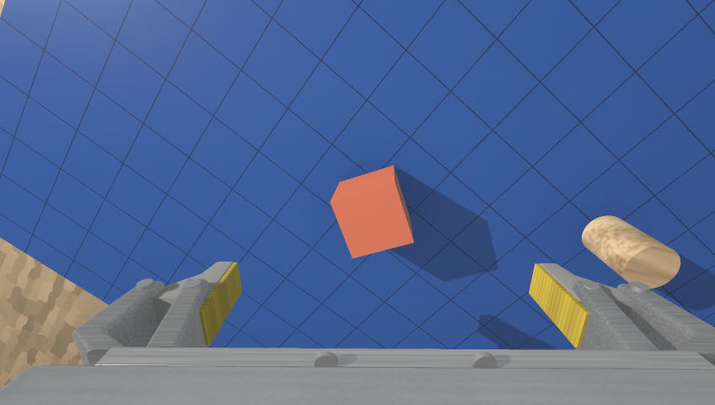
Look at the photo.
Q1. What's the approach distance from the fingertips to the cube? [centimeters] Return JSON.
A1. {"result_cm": 3.6}

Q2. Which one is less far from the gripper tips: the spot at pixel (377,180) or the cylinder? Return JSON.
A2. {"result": "spot at pixel (377,180)"}

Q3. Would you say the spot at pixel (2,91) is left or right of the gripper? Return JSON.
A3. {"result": "left"}

